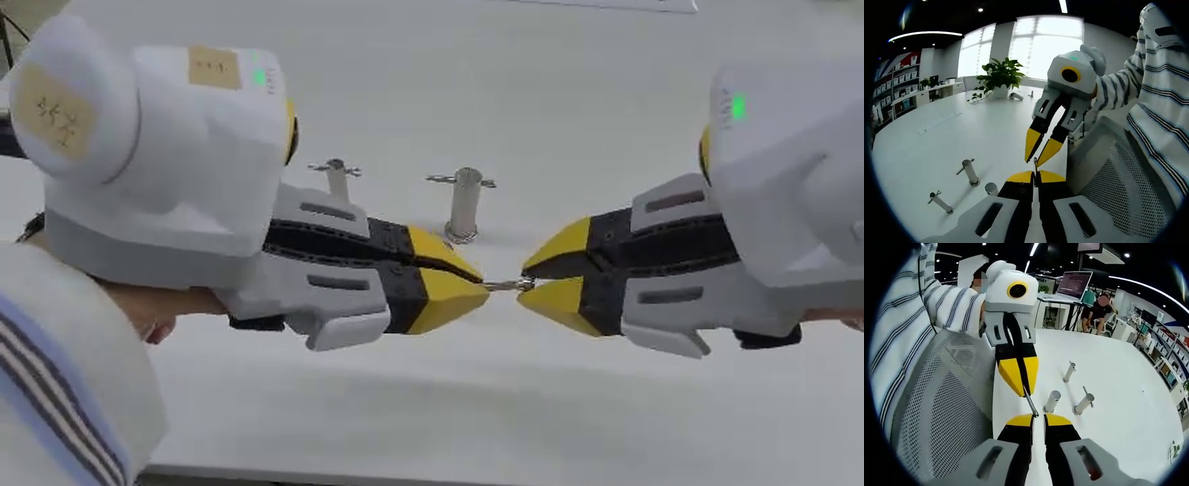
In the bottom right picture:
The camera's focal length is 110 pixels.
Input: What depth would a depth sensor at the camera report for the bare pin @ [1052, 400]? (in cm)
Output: 18.6 centimetres
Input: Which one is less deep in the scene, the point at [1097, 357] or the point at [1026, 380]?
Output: the point at [1026, 380]
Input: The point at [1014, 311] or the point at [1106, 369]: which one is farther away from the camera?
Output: the point at [1106, 369]
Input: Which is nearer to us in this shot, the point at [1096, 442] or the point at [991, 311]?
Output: the point at [991, 311]
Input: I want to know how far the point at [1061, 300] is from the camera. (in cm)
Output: 50.4 centimetres
